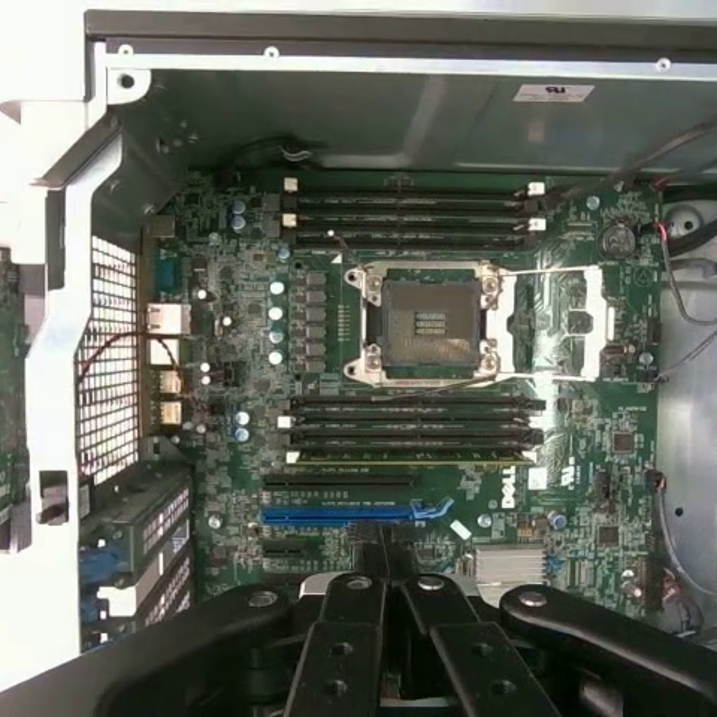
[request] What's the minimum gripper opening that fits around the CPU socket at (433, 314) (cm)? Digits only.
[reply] 8.5
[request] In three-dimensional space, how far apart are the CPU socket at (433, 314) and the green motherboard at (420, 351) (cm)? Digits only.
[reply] 2.4
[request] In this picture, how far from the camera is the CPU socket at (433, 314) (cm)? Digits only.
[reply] 35.2
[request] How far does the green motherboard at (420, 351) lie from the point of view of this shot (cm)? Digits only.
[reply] 35.2
